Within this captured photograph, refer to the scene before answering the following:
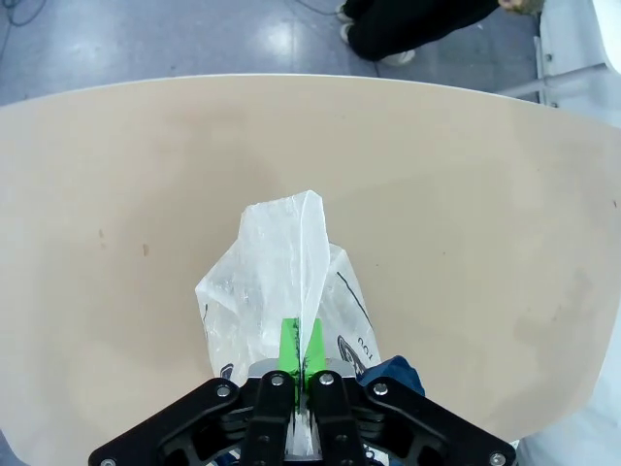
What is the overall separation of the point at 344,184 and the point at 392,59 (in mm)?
1204

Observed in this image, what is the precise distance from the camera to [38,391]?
1.177 feet

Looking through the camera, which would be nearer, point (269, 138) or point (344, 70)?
point (269, 138)

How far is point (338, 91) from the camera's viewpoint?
36.9cm

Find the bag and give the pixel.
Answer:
(282, 282)

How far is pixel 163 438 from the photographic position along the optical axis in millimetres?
78

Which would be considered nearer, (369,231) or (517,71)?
(369,231)

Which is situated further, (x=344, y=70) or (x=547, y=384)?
(x=344, y=70)

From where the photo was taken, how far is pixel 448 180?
408 mm

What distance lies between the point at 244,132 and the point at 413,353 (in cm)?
34.5

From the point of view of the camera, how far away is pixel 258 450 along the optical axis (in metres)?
0.07

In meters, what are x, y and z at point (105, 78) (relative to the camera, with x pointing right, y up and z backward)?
(-0.852, 0.695, -1.104)

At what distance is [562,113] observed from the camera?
424mm

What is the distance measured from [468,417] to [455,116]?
1.460ft

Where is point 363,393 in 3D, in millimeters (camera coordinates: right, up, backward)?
(14, -44, -102)

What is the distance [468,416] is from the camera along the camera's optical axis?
0.48m

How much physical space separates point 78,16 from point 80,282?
1.49 m

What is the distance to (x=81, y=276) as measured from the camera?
0.35 meters
